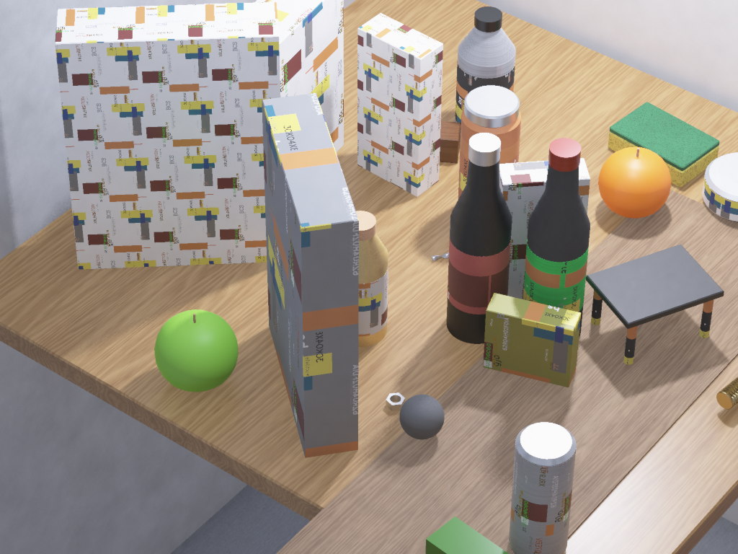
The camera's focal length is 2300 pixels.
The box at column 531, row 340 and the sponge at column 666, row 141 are 0.4 m apart.
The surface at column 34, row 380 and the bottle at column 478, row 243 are 0.6 m apart.
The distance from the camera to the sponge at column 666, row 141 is 2.5 m.
